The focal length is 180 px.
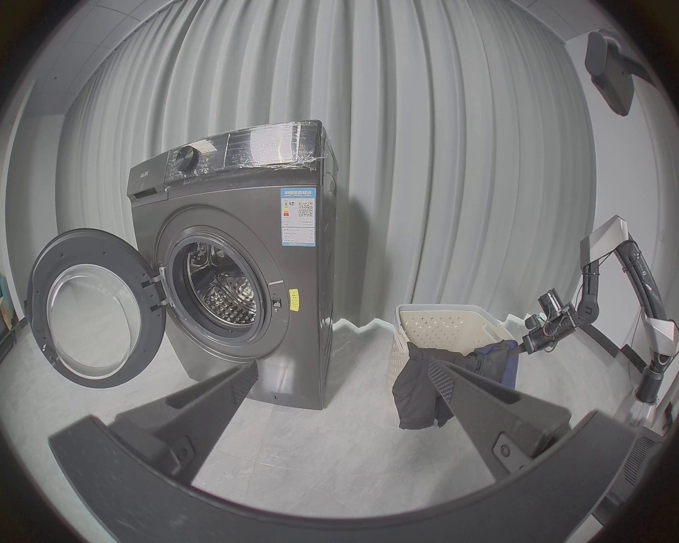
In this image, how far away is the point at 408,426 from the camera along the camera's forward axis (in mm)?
408

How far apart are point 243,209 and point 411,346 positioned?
1.639 feet

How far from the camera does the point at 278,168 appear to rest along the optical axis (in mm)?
295

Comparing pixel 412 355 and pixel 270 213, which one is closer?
pixel 270 213

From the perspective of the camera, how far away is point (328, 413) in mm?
564

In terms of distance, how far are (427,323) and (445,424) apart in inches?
14.98

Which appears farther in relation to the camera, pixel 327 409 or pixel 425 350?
pixel 327 409

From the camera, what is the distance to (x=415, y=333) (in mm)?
678

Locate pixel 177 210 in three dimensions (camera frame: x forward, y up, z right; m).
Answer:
(0.343, 0.144, -0.390)

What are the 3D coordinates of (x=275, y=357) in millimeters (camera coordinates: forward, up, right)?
(466, -242, -176)

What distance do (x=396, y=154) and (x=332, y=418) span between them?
117.3 cm

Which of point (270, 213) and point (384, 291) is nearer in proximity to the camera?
point (270, 213)

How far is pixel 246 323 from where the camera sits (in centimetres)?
54.8

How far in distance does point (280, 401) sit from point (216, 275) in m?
0.58

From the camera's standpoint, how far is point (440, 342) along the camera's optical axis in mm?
687

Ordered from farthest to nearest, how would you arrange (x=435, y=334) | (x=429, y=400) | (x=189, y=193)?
(x=435, y=334), (x=429, y=400), (x=189, y=193)

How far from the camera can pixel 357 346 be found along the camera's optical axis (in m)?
0.92

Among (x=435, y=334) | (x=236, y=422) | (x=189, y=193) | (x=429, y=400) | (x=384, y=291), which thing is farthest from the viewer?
(x=384, y=291)

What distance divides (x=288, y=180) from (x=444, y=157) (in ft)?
2.79

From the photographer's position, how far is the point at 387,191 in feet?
2.74

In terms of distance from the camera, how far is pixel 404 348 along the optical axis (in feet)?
1.56

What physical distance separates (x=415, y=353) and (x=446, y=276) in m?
0.67

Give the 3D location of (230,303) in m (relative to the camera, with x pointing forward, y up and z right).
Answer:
(0.657, -0.133, -0.430)
